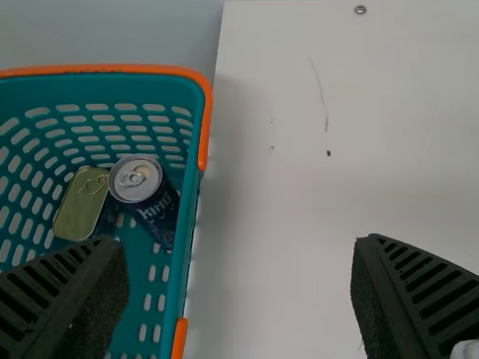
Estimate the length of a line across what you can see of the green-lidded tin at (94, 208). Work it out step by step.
Physical size ≈ 6.9 cm
Edges: (63, 195), (113, 216)
Size in the image = √((113 − 63)² + (216 − 195)²) = 54 px
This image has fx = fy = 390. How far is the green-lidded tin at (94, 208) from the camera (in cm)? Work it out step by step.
Distance from the camera = focal length × physical size ÷ size in the image = 390 × 6.9 ÷ 54 = 49.8 cm
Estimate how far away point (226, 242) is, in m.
0.36
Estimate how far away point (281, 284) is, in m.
0.35
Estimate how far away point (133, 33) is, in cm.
53.8
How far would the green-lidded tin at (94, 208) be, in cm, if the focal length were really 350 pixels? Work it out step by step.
Distance from the camera = focal length × physical size ÷ size in the image = 350 × 6.9 ÷ 54 = 44.7 cm
